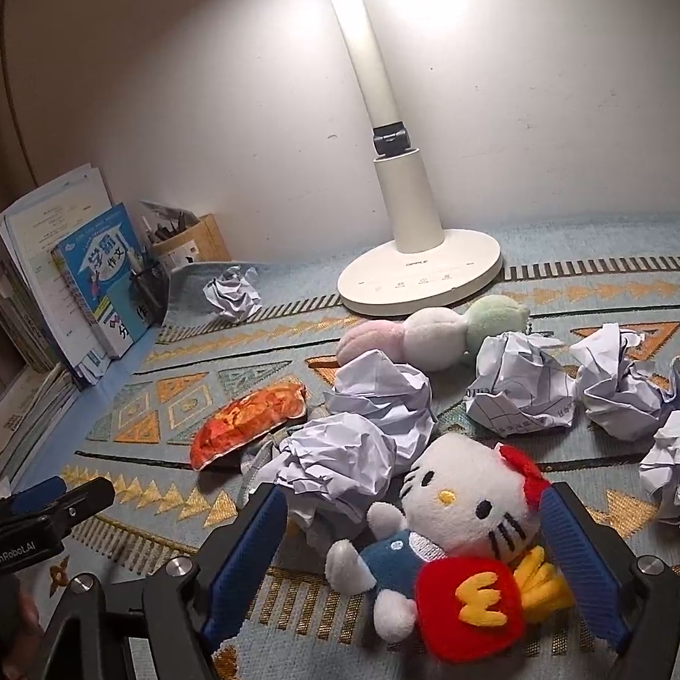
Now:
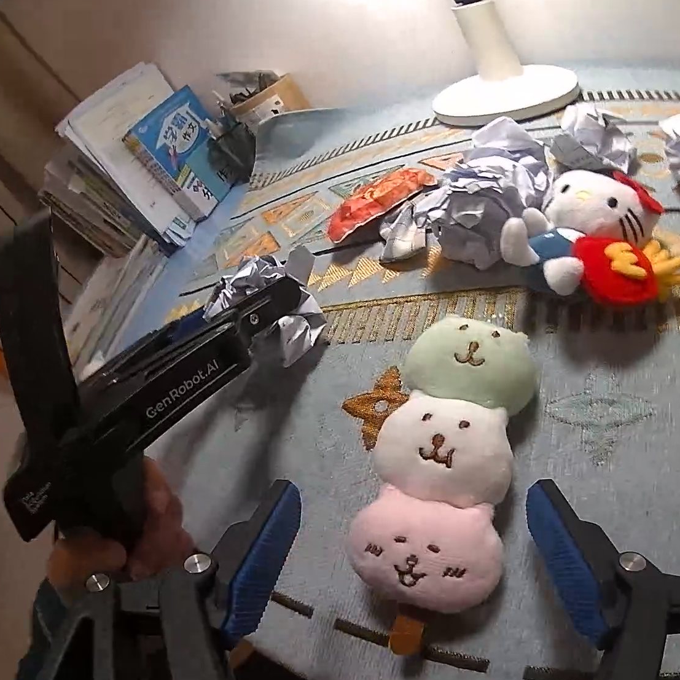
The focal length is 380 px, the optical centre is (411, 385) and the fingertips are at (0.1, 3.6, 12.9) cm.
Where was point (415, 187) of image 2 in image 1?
[278, 418]
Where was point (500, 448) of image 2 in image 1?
out of view
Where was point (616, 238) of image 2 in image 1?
[482, 558]
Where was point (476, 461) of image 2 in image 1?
out of view
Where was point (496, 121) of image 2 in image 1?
[371, 350]
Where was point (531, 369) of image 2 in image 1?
out of view
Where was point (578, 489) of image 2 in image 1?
out of view
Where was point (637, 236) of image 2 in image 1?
[515, 544]
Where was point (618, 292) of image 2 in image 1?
[463, 648]
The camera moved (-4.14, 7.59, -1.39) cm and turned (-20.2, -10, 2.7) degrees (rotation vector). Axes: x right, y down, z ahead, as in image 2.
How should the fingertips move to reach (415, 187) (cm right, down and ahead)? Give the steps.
In image 1: (278, 418)
Lens distortion: too large to triangulate
Depth by eye ≈ 22.1 cm
Right of the camera ≈ 0.3 cm
Down from the camera ≈ -12.8 cm
Offset = (right, down, depth) - fingertips = (0.3, -12.8, 22.1) - (0.1, 3.6, 12.9) = (0.2, -16.4, 9.2) cm
Between the fingers? no
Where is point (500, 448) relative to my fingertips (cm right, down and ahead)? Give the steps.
In image 1: out of view, so can't triangulate
Depth by eye ≈ 12.3 cm
Right of the camera = (x - centre x) · depth / focal length = (500 - 411) · 12.3 / 380 = 2.9 cm
Down from the camera = (y - centre y) · depth / focal length = (448 - 385) · 12.3 / 380 = 2.0 cm
Offset = (right, down, depth) - fingertips = (2.9, 2.0, 12.3) - (0.1, 3.6, 12.9) = (2.8, -1.6, -0.6) cm
Between the fingers? maybe
